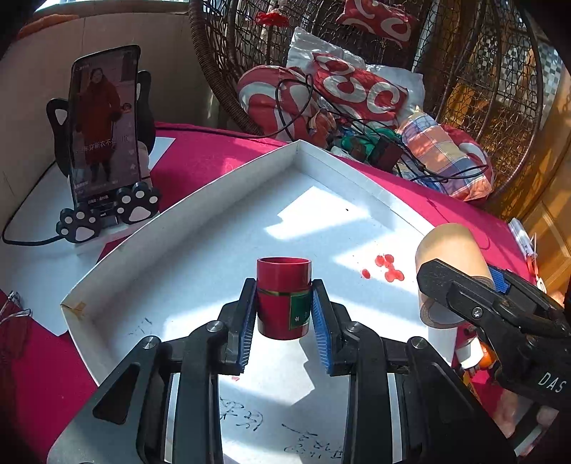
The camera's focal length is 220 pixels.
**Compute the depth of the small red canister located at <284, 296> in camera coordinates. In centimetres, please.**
around 9.9 cm

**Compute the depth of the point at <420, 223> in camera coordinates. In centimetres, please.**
around 22.4 cm

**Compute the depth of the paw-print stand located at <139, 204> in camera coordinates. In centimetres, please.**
around 14.9 cm

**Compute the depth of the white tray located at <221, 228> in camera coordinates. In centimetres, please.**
around 19.1 cm

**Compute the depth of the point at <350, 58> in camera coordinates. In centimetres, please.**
around 60.3 cm

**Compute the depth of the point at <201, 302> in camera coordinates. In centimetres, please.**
around 14.6 cm

